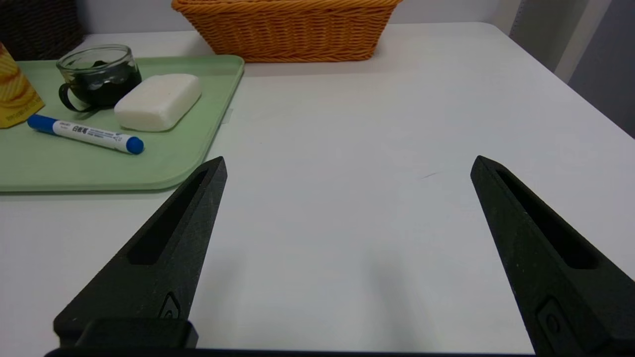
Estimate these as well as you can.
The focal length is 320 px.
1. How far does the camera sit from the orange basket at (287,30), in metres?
0.415 m
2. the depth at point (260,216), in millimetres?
245 mm
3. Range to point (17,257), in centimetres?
22.5 cm
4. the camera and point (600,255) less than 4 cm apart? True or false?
false
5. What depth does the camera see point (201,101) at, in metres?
0.378 m
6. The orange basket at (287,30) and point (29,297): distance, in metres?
0.371 m
